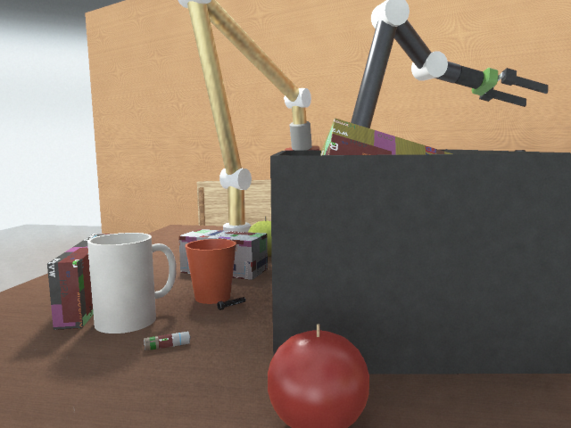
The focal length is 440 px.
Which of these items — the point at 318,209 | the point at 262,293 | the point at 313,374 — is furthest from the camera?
the point at 262,293

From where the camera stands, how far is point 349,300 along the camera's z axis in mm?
436

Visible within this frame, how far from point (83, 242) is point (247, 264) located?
26.0 cm

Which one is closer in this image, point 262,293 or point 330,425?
point 330,425

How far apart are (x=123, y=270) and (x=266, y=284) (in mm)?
260

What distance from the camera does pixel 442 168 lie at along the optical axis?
0.414 meters

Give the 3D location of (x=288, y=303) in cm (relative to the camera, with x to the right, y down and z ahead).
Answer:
(0.3, 8.9, 43.8)

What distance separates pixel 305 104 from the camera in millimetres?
1249

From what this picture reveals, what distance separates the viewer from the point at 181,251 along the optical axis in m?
0.806

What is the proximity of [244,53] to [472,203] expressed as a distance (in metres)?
0.807

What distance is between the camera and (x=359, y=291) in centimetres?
43.5

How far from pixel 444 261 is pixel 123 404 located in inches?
12.87

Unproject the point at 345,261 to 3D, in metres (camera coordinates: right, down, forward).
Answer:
(0.059, 0.046, 0.430)

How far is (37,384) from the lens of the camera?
1.434 feet

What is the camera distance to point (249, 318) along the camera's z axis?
1.952 ft

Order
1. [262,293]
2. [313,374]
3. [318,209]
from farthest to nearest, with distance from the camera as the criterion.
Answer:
[262,293], [318,209], [313,374]

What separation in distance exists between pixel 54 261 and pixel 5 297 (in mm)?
208

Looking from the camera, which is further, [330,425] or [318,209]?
[318,209]

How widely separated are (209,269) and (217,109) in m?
0.492

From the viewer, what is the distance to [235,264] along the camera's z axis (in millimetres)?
771

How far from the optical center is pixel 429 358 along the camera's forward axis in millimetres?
444

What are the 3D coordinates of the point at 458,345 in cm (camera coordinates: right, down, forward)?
(17.3, 13.2, 44.1)
